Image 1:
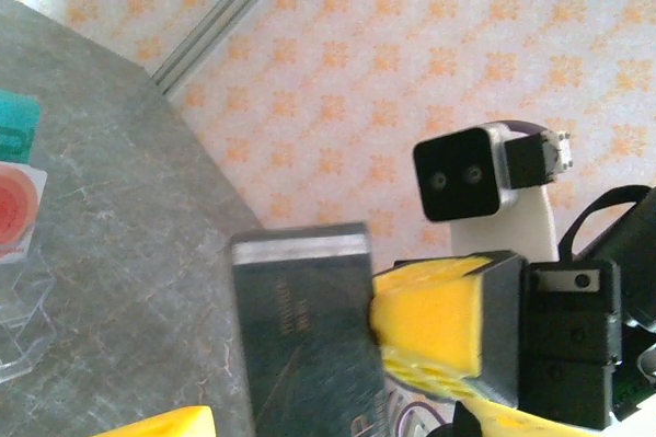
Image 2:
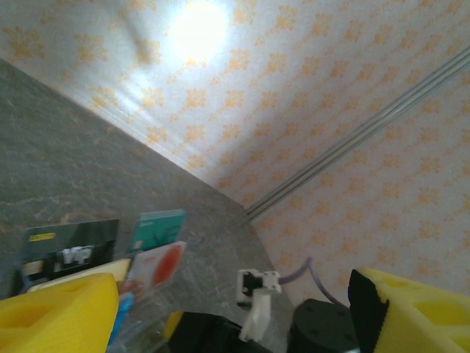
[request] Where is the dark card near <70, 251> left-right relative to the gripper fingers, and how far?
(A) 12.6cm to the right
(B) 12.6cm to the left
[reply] B
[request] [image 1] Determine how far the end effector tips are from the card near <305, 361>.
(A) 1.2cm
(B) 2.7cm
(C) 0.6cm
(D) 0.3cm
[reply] B
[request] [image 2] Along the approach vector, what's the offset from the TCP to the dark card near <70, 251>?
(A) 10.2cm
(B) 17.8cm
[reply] A
